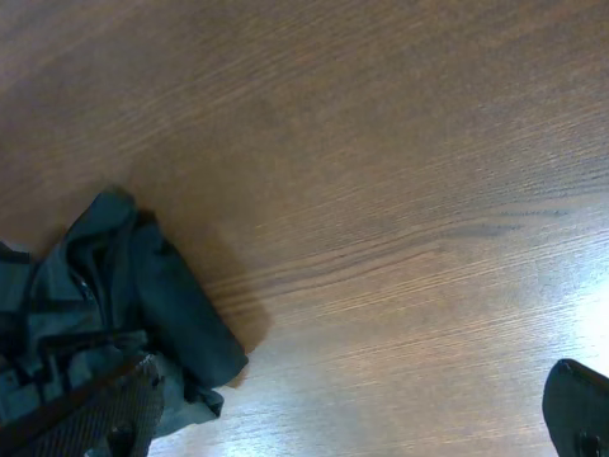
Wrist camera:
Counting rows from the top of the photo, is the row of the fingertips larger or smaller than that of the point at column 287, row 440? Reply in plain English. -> The row number is smaller for the fingertips.
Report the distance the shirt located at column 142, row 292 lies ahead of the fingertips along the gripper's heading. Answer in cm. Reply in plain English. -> Projected onto the approach axis, the distance from the fingertips to the shirt located at column 142, row 292 comes to 23.4 cm.
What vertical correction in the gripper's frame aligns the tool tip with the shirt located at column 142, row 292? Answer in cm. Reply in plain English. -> The TCP, moving up or down in the end effector's frame to center on the shirt located at column 142, row 292, needs to go 13.3 cm down.
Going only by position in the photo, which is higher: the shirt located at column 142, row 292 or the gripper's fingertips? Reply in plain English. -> The shirt located at column 142, row 292 is higher in the photo.
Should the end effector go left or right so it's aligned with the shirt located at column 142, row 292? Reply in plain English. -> With the gripper as reference, the shirt located at column 142, row 292 sits to the left.
